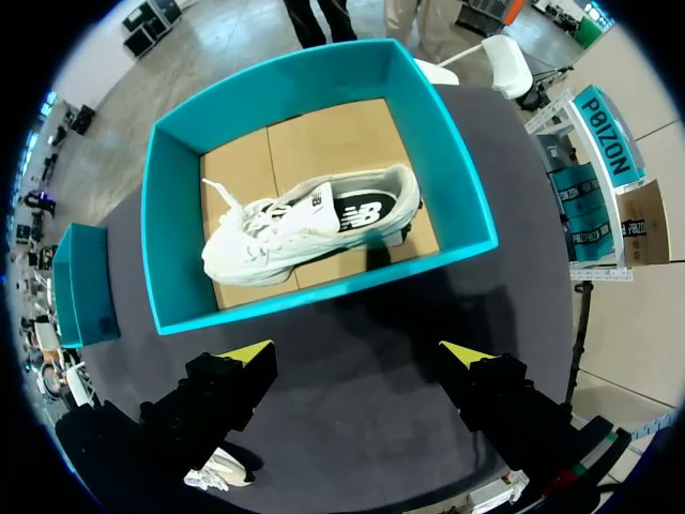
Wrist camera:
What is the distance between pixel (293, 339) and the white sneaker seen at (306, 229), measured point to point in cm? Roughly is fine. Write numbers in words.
nineteen centimetres
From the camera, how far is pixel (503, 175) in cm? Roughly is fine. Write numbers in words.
thirty-two centimetres
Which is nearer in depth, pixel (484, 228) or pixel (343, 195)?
pixel (484, 228)
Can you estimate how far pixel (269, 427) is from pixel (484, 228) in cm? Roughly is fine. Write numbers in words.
forty-five centimetres
